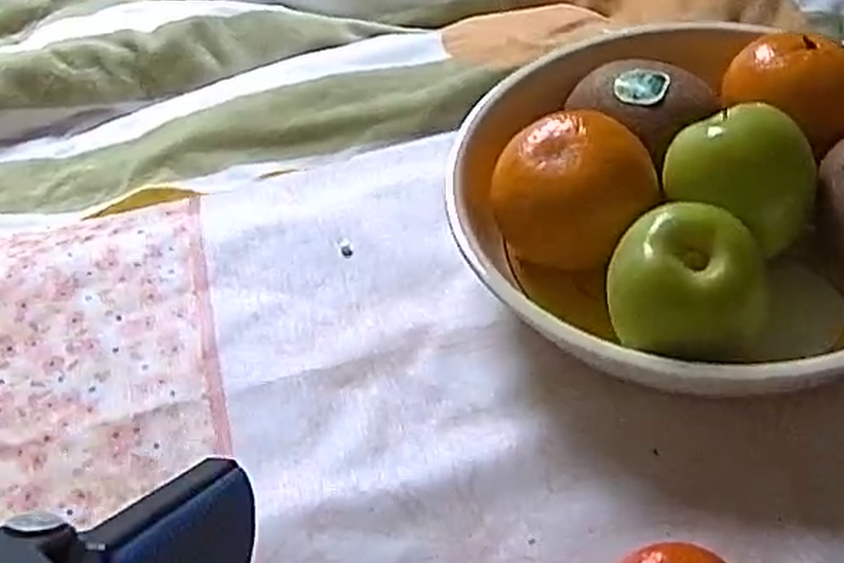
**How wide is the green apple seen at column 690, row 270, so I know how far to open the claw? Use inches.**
2.0

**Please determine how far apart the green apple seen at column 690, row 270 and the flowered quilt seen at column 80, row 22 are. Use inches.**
29.0

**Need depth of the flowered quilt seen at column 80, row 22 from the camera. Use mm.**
868

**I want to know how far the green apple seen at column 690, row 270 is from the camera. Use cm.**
32.7

